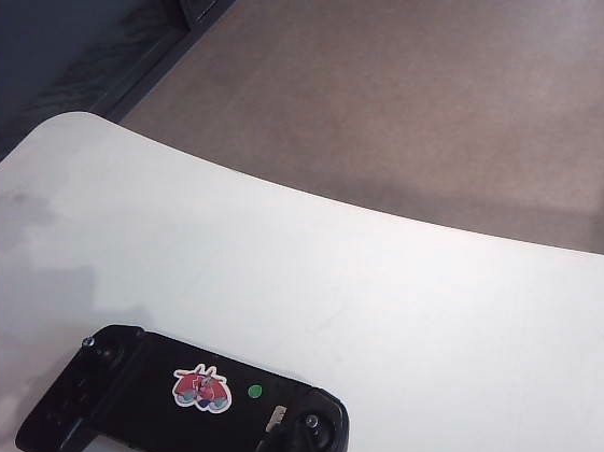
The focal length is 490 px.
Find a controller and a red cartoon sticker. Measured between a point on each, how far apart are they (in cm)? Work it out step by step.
Controller: at (185, 404), depth ≈ 34.7 cm
Red cartoon sticker: at (199, 387), depth ≈ 35.3 cm
Offset in the image plane ≈ 1.3 cm
Depth offset = 35.3 - 34.7 = 0.6 cm
Straight-line distance = √(offset in the image plane² + depth offset²) = √(1.3² + 0.6²) = 1.4 cm
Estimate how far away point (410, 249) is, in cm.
43.5
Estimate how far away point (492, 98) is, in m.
1.593
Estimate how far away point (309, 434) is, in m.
0.312
